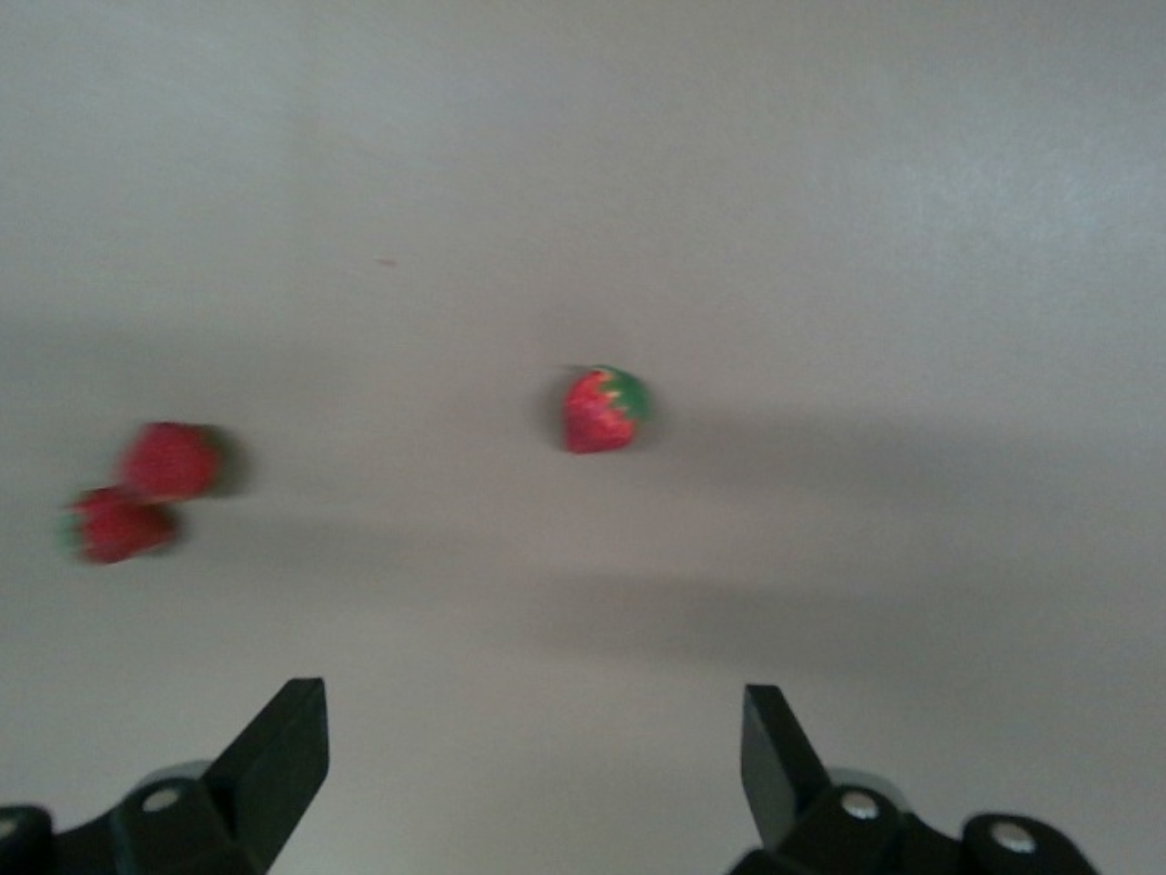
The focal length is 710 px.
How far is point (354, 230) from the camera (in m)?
0.269
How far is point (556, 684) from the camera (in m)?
0.321
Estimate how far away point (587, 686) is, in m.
0.321
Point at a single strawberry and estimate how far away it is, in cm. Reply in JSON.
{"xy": [602, 409], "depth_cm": 26.6}
